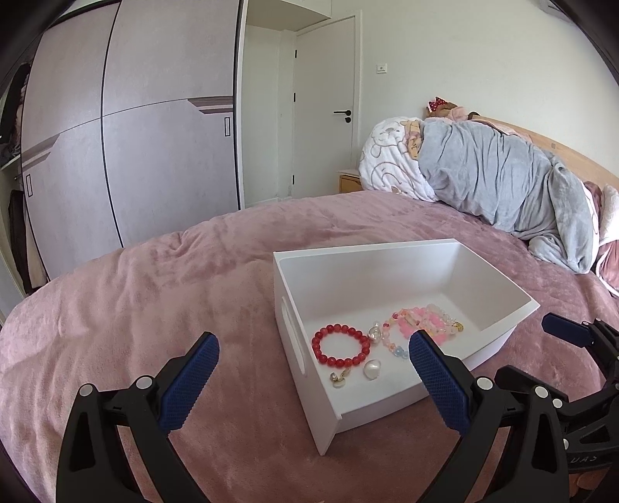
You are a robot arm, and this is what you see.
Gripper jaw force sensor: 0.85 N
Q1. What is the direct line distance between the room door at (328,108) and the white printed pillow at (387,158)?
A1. Estimated: 1.392 m.

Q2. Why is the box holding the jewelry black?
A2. It isn't black; the box is white.

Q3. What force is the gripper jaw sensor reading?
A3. 0.85 N

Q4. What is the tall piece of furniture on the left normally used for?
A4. Storing clothes

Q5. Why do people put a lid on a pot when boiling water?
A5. To keep heat in so it boils faster

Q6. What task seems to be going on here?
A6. Handling or sorting jewelry in a box

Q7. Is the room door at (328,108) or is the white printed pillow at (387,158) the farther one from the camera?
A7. I'd go with the room door.

